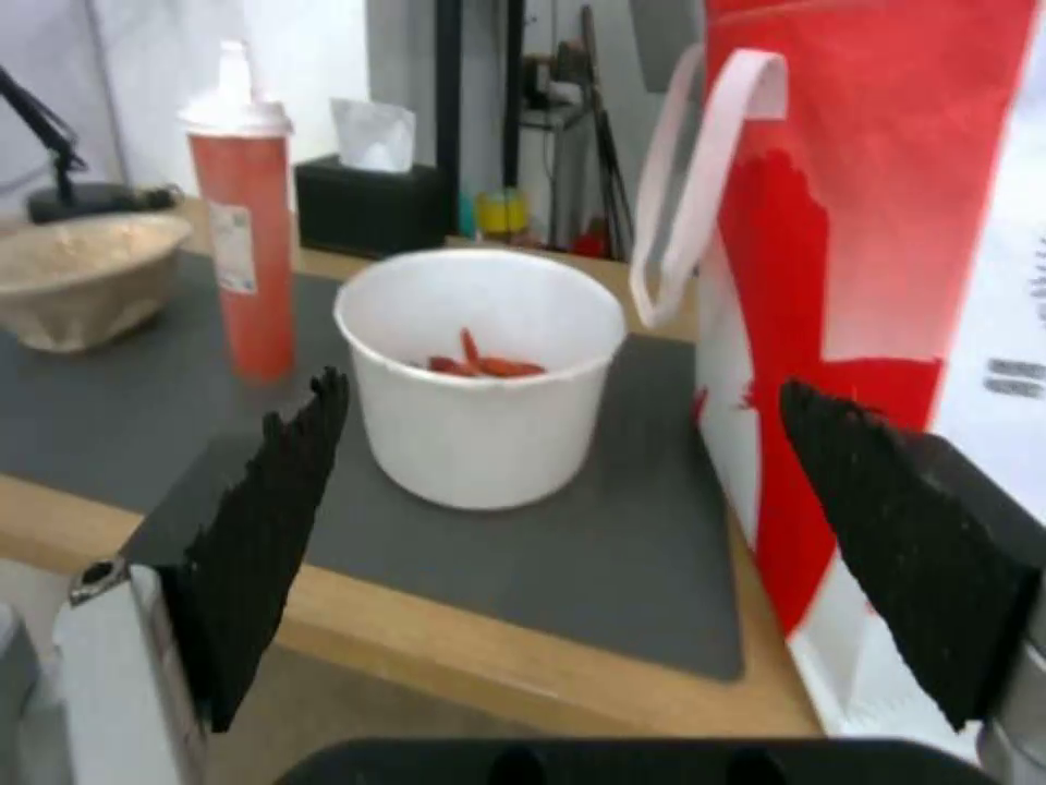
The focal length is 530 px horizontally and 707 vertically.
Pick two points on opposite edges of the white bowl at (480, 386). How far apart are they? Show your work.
Actual span ≈ 22.4 cm
Opposite edges: (480, 250), (480, 508)
Span in the image = 508 - 250 = 258 px
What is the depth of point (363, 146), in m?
0.802
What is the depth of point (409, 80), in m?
1.006
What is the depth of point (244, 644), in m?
0.080
